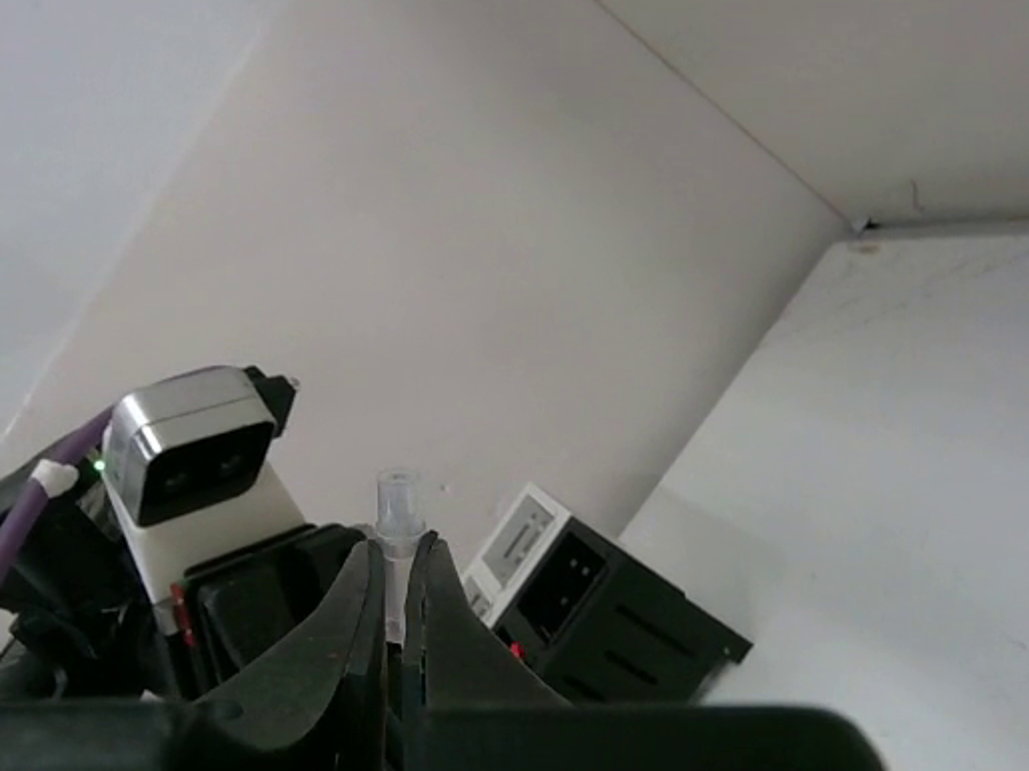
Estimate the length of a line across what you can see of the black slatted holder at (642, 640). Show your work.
Actual span ~ 15.1 cm
Opposite edges: (529, 576), (694, 696)
Span in the image = sqrt((694 - 529)**2 + (696 - 576)**2) = 204 px
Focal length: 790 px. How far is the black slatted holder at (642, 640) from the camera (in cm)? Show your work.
Depth = focal length * actual span / span in the image = 790 * 15.1 / 204 = 58.5 cm
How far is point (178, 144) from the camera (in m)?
0.717
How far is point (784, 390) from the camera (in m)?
0.713
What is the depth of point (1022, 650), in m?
0.415
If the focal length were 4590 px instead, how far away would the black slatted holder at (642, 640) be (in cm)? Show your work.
Depth = focal length * actual span / span in the image = 4590 * 15.1 / 204 = 339.8 cm
